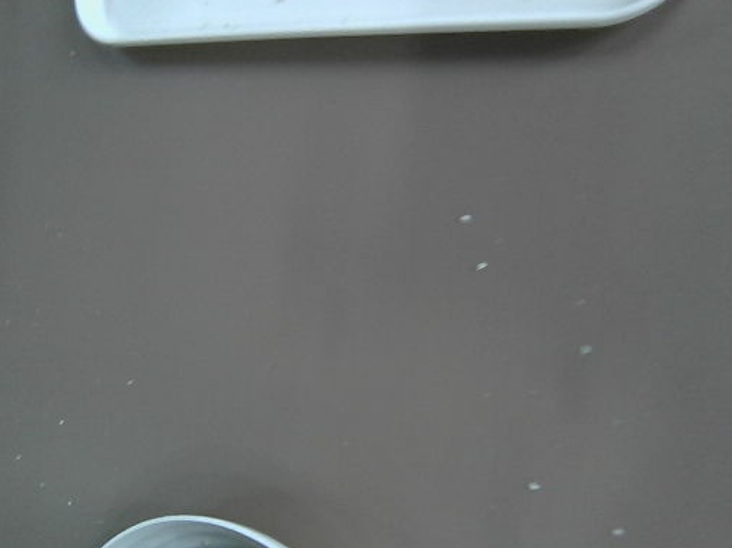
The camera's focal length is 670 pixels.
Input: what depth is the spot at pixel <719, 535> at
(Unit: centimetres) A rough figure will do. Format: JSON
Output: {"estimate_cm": 23}
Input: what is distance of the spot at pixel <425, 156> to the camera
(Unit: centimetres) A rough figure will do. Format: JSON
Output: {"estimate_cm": 29}
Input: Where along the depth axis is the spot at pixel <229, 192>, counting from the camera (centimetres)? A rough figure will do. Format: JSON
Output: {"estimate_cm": 33}
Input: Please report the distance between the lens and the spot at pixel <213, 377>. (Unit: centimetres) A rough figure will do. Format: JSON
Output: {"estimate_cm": 33}
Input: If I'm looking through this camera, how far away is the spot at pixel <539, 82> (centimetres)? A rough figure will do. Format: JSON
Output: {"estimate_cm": 27}
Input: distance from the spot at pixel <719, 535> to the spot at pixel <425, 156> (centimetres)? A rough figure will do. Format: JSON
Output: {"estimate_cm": 18}
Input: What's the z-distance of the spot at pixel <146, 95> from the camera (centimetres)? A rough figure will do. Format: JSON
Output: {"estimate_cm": 36}
